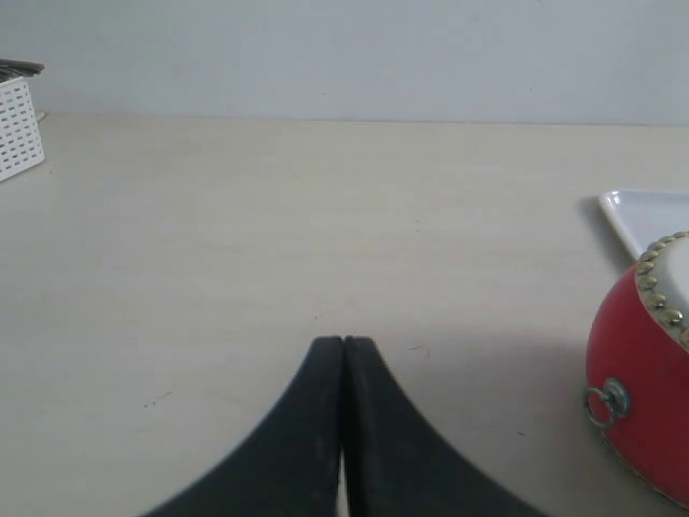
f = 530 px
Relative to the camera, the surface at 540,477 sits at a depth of 286 mm.
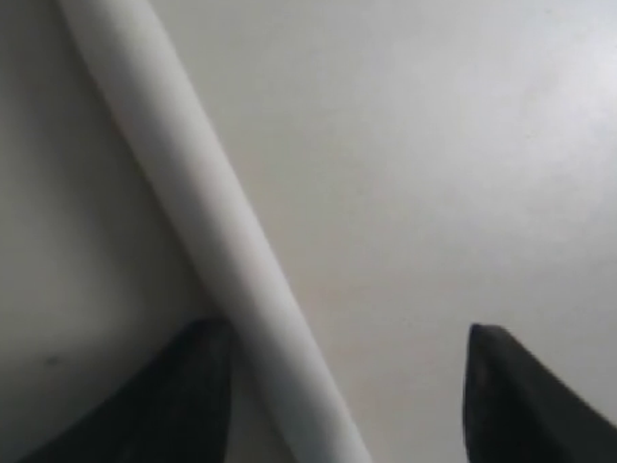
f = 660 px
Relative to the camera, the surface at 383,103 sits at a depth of 137 mm.
